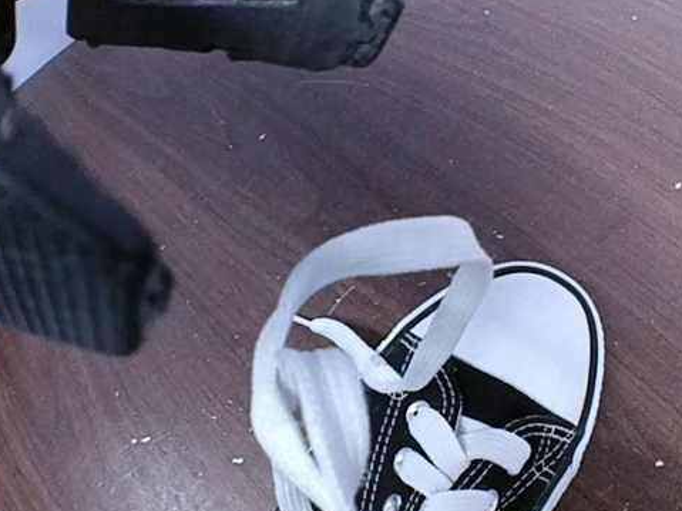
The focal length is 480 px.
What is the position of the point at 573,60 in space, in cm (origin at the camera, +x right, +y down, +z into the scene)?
(15.8, -13.6, 28.7)

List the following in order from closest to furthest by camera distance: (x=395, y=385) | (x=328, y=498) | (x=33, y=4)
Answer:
(x=328, y=498)
(x=395, y=385)
(x=33, y=4)

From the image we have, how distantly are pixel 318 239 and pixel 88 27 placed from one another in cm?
16.6

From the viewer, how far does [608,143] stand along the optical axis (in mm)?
245

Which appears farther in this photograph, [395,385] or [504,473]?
[395,385]

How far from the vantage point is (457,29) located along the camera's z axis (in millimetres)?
326

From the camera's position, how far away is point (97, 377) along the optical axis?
0.761 ft

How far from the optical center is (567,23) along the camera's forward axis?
1.022 ft

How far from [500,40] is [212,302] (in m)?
0.262

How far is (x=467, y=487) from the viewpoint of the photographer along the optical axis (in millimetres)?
128

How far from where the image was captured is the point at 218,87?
0.341 meters

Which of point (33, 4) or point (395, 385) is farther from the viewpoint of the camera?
point (33, 4)

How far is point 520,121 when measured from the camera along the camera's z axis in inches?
10.45

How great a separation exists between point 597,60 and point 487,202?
15.5 cm

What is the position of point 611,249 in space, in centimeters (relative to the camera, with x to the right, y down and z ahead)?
(13.2, -0.4, 21.1)

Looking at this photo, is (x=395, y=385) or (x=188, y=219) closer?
(x=395, y=385)

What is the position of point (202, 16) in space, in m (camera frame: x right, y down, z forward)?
(-0.028, -0.049, 0.087)

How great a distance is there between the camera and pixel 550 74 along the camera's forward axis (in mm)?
283

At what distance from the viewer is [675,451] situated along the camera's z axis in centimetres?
15.6

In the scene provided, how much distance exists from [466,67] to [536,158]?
0.091 meters

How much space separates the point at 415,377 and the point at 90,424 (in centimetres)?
17.4

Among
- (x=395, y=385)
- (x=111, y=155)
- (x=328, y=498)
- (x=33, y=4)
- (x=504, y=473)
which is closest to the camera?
(x=328, y=498)
